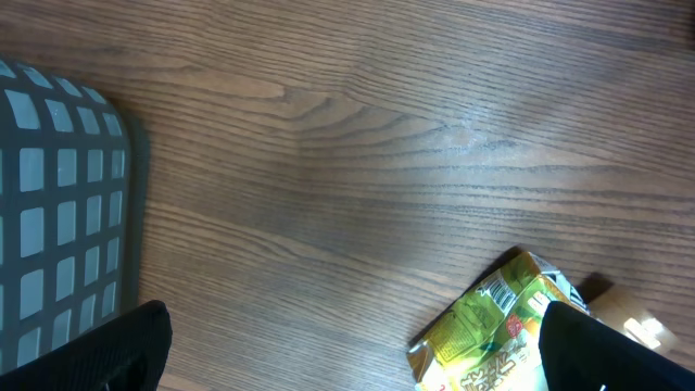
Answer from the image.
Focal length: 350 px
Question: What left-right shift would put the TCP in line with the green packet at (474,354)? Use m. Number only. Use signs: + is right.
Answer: 0.092

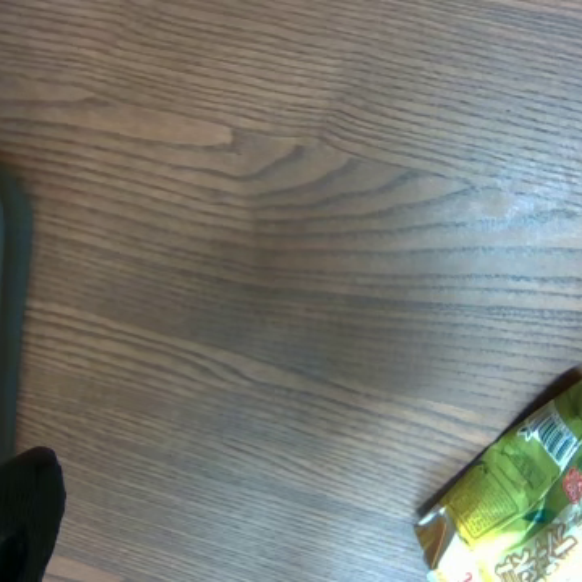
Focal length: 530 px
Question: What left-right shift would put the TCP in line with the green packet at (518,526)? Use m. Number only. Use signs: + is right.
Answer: 0.094

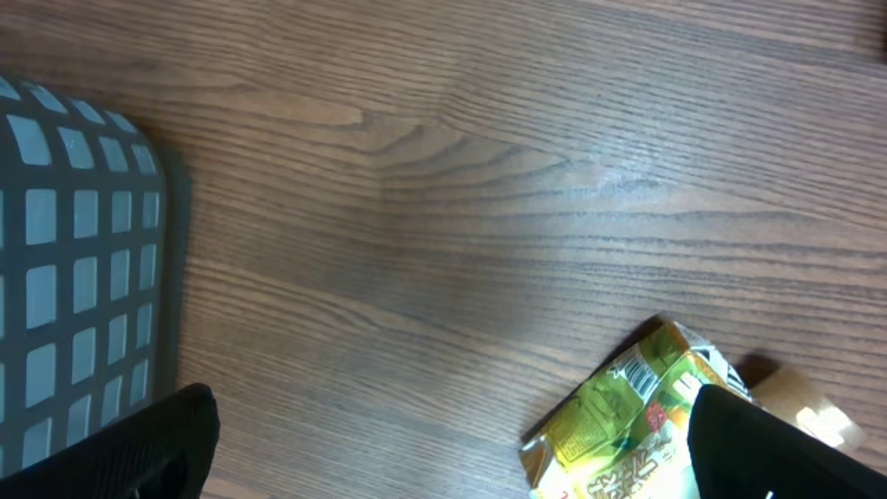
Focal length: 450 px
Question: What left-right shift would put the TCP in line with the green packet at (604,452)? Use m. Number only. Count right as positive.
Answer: 0.092

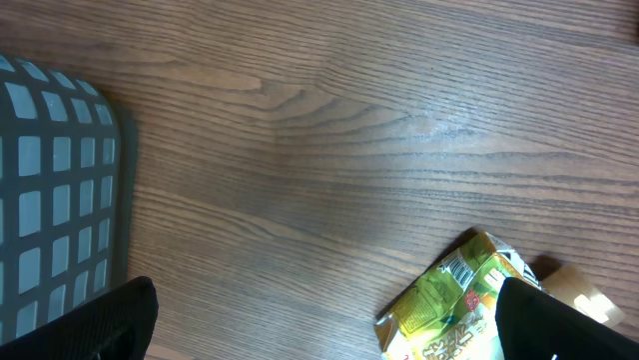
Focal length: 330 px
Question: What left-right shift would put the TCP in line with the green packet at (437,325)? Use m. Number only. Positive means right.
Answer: 0.094

